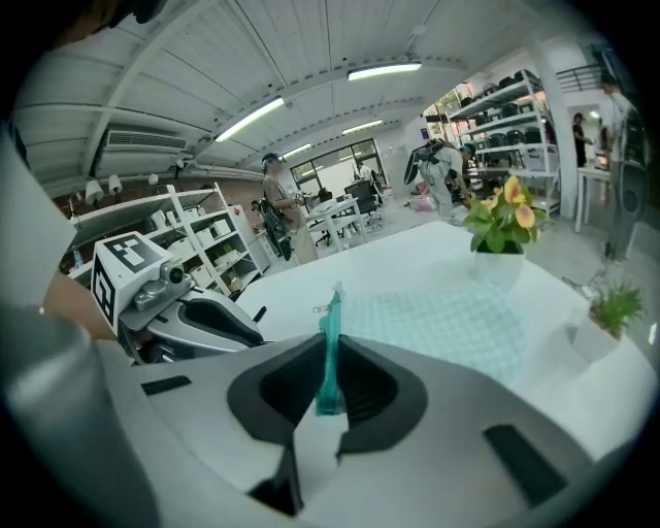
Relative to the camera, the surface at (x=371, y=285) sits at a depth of 0.31 m.
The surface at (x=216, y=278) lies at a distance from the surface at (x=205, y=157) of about 2.88 m.
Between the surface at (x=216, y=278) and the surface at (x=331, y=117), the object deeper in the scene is the surface at (x=331, y=117).
